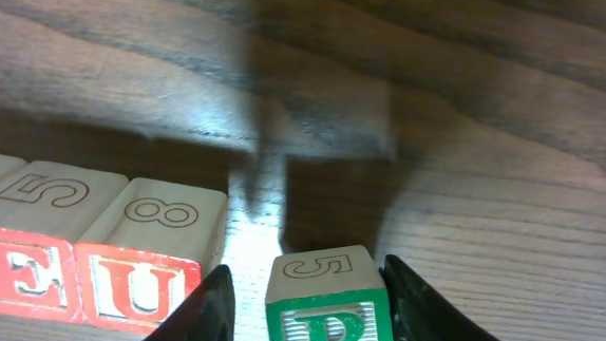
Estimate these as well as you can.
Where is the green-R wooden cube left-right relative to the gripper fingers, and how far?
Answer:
0.8 cm to the right
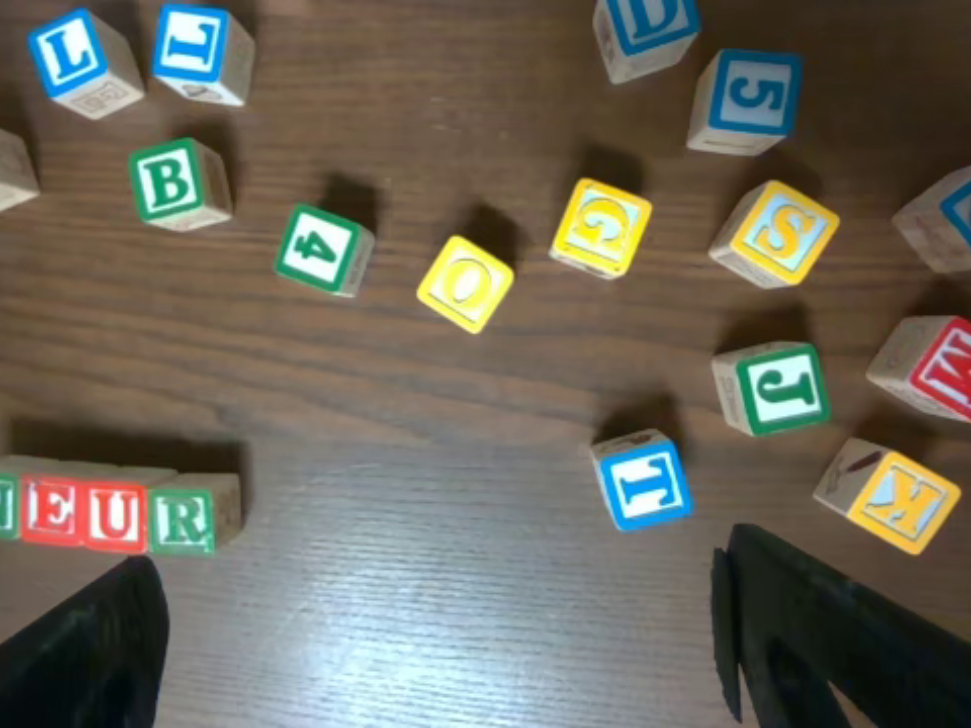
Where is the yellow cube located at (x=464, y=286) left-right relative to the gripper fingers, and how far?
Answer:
1.5 cm to the right
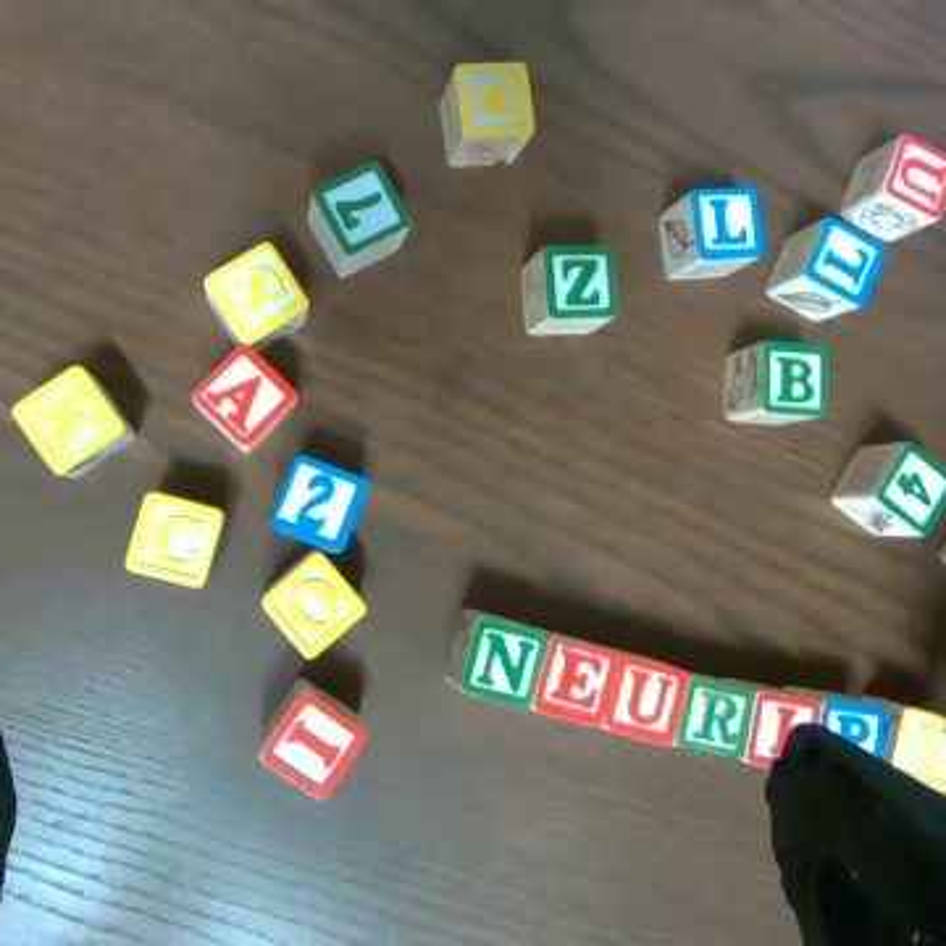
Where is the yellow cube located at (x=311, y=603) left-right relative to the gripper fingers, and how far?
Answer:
2.7 cm to the left
